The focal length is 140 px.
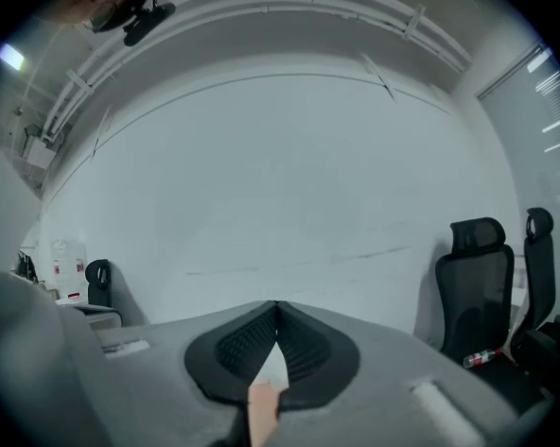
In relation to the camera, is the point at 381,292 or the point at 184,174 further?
the point at 184,174

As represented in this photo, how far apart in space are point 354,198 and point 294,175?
27.6 cm

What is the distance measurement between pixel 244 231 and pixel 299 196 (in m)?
0.264

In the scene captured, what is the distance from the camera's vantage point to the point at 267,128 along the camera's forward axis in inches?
24.36

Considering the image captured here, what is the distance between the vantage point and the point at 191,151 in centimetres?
60.8

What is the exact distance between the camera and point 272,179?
0.586m

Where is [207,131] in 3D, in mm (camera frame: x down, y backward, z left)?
(-477, -621, 370)

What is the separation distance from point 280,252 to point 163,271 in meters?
0.564

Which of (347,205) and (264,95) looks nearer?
(347,205)

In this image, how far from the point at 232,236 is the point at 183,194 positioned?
0.316 metres

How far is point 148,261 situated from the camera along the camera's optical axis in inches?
21.42

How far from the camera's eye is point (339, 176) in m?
0.587

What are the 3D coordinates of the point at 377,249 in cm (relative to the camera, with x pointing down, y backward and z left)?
(10.9, -54.7, -42.7)

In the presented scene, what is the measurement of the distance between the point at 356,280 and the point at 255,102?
1009 millimetres

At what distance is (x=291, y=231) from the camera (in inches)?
22.05

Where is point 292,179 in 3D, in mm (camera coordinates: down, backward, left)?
(-187, -586, -54)

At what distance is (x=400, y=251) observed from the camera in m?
0.544

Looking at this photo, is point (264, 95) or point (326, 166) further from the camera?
point (264, 95)

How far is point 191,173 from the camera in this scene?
1.947 ft

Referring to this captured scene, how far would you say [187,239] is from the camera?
21.94 inches

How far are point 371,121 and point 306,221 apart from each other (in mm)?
703
